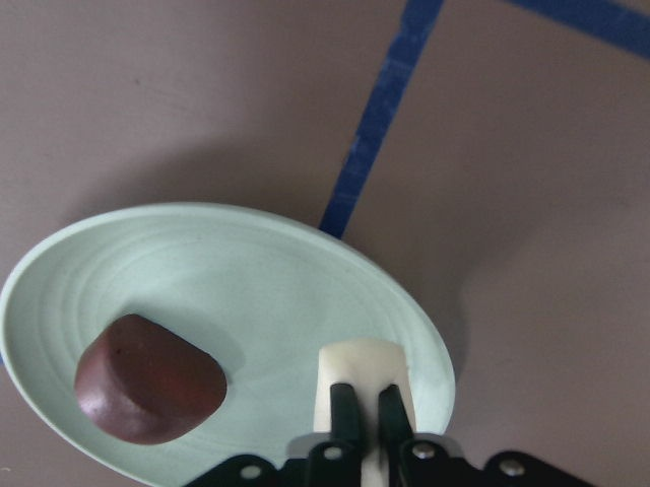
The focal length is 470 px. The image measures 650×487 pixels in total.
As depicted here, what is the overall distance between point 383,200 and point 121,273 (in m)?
0.116

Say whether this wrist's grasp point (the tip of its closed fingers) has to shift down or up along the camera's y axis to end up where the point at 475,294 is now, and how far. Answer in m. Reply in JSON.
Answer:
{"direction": "up", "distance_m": 0.037}

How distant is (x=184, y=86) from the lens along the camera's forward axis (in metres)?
0.154

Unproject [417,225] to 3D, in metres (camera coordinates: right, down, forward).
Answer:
(0.034, -0.006, 0.179)

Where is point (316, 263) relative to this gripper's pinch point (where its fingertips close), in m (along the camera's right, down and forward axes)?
(-0.017, -0.050, 0.029)

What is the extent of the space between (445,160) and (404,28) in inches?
1.81

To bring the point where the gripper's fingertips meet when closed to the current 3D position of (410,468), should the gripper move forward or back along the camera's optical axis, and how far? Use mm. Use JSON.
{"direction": "back", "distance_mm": 53}

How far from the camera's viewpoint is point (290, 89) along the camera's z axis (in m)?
0.152

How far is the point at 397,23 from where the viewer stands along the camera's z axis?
0.453ft

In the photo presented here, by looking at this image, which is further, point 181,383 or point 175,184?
point 181,383

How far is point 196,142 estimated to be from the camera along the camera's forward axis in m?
0.166

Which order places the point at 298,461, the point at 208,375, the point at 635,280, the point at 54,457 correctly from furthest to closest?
1. the point at 54,457
2. the point at 208,375
3. the point at 635,280
4. the point at 298,461

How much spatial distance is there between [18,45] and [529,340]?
0.741 feet

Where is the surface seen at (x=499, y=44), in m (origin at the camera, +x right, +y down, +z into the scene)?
(0.050, -0.059, 0.139)

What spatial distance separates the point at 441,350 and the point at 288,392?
3.70 inches

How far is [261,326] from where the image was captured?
213 mm

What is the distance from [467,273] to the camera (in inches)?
7.51

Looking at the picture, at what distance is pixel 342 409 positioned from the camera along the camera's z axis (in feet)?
0.453

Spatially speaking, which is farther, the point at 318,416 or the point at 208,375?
the point at 208,375

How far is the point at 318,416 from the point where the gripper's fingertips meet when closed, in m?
0.016

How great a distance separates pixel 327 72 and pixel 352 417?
105 millimetres

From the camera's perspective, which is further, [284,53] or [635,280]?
[635,280]

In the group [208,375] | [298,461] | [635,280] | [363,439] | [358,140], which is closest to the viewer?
[298,461]

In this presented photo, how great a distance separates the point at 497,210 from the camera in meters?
0.173

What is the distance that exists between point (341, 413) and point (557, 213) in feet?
0.347

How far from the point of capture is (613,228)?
173 millimetres

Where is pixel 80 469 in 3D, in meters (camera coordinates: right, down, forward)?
(-0.164, 0.150, 0.308)
